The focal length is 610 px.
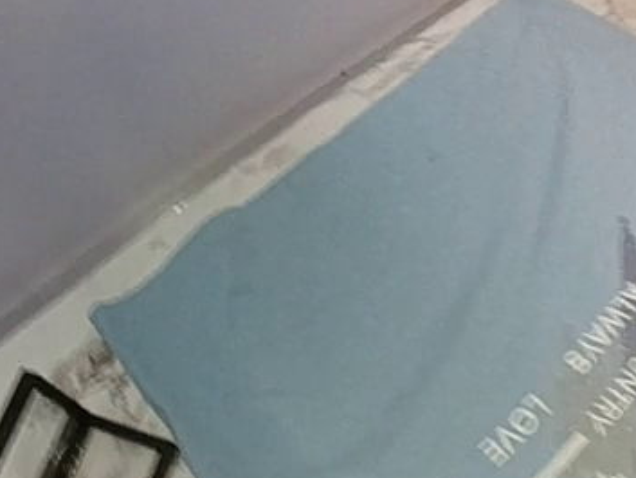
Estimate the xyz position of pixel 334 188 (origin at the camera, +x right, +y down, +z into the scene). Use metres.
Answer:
(0.011, -0.035, 0.421)

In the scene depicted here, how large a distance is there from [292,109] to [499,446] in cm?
29.8

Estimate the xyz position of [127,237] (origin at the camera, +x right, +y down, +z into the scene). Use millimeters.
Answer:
(-142, -1, 438)

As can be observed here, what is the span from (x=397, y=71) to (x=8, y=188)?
310mm

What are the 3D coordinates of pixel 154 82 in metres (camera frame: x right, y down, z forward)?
(-0.111, -0.108, 0.396)

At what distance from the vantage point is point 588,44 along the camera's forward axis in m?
0.452

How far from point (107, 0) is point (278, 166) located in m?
0.173

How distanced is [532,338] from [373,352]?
0.092 meters

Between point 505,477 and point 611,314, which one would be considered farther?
point 611,314

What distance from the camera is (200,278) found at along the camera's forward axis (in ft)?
1.309

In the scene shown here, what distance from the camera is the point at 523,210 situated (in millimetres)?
379

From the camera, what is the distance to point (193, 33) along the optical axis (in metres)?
0.393

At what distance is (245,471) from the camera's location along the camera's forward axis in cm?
31.9

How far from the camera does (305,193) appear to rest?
0.424m

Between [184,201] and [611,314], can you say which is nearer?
[611,314]

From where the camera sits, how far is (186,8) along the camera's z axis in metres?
0.378

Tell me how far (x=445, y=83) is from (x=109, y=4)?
0.845ft

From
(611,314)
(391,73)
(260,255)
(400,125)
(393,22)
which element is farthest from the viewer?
(393,22)

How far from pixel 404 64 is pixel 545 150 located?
0.143 m

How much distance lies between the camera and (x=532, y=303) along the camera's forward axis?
1.124ft

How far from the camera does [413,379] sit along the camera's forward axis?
1.087 feet

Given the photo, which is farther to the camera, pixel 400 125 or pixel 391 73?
pixel 391 73

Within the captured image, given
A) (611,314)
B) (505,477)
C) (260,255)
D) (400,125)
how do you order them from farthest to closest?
(400,125) → (260,255) → (611,314) → (505,477)
